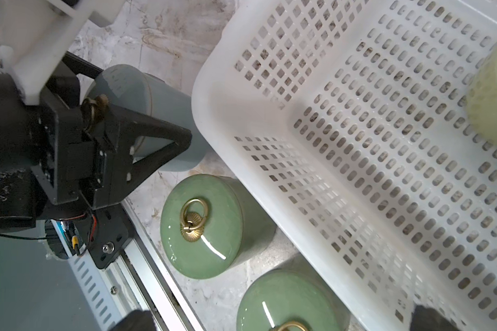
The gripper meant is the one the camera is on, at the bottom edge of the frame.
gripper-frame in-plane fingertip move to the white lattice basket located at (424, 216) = 12.4 cm right and 5.8 cm down.
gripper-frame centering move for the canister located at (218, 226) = 5.2 cm left and 4.3 cm down.
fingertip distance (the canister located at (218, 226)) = 12.5 cm.
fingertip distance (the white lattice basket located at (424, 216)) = 19.5 cm.
